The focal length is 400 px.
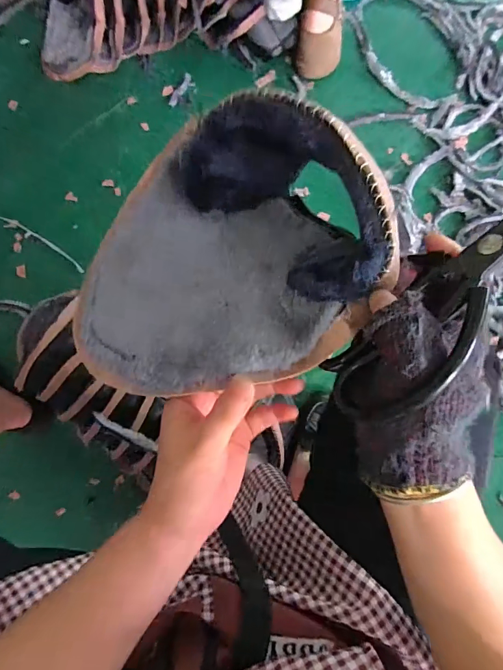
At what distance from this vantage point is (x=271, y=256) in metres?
0.28

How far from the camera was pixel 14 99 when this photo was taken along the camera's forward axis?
853 millimetres

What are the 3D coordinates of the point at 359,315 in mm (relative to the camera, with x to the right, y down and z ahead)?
(63, -11, 232)

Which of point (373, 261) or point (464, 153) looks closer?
point (373, 261)

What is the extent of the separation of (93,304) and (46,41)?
89.5 centimetres

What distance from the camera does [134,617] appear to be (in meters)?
0.25

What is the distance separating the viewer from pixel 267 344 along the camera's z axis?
24.2cm

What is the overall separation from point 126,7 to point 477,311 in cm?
93.6

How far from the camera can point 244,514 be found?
1.489ft

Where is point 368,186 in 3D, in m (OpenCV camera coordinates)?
(0.066, -0.083, 0.221)

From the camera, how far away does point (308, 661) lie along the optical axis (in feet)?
0.82

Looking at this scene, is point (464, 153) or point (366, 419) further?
point (464, 153)

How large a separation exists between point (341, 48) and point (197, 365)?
36.21 inches

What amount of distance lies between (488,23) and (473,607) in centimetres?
116.2

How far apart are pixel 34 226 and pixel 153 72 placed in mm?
435

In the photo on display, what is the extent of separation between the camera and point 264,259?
0.926ft

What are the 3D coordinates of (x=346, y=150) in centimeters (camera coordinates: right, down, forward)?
(5.5, -10.6, 22.7)

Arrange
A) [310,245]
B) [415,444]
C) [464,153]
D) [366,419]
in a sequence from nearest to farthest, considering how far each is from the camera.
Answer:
[415,444]
[366,419]
[310,245]
[464,153]

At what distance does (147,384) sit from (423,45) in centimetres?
103.1

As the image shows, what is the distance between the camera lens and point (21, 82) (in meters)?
0.85

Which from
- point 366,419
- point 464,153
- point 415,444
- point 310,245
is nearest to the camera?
point 415,444

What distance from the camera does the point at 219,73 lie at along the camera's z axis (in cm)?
88.1

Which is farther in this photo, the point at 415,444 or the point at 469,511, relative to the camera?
the point at 469,511
